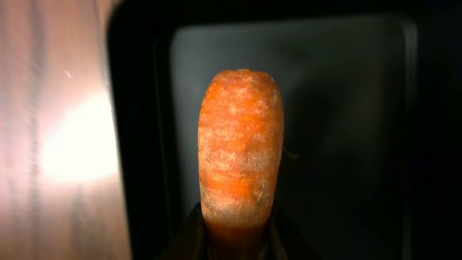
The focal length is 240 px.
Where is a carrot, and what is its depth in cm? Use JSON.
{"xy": [241, 118], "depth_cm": 6.9}
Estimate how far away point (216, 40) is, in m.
0.158
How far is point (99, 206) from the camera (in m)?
0.185
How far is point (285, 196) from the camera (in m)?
0.167
